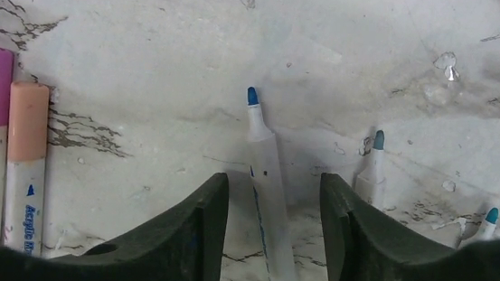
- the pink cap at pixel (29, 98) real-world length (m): 0.03
